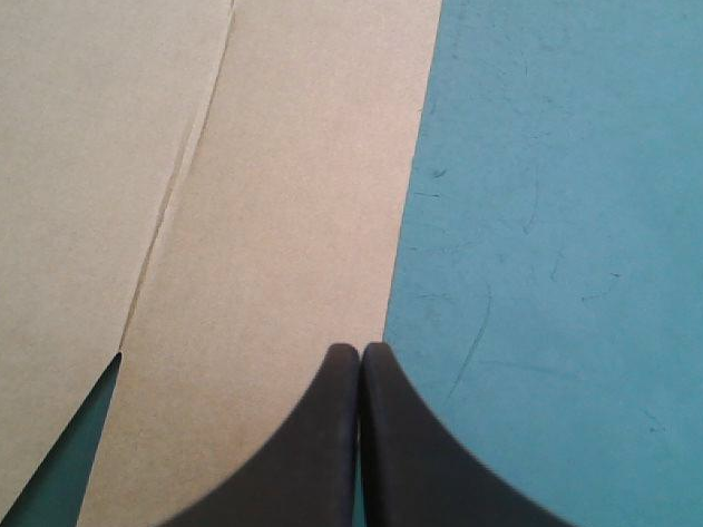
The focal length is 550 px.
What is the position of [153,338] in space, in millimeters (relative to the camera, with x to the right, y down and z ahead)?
(-78, 29, 219)

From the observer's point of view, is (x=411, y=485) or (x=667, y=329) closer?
(x=411, y=485)

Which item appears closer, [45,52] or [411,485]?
[411,485]

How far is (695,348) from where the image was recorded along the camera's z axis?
0.24 m

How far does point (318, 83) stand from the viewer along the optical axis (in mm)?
252

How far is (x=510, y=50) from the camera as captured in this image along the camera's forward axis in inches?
10.44

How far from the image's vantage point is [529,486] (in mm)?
218

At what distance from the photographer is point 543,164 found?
0.825 ft

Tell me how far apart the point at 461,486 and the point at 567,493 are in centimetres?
17.5

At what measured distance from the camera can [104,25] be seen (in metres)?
0.25

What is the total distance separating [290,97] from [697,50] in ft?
0.67

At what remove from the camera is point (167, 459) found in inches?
8.24

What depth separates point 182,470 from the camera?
209 mm

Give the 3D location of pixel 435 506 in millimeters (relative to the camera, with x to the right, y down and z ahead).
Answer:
(10, 28, 65)

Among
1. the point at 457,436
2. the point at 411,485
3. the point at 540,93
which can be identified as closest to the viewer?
the point at 411,485

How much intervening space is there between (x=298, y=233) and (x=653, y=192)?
0.533 ft

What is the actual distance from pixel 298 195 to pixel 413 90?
0.07 meters

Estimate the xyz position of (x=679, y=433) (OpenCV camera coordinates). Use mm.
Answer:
(132, 69, 228)

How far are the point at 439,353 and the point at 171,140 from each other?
0.481 feet

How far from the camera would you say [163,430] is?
0.694 feet

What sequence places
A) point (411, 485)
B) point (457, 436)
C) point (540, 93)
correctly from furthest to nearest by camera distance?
point (540, 93) > point (457, 436) > point (411, 485)

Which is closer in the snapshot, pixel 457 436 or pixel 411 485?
pixel 411 485

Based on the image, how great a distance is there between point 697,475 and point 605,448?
0.04m
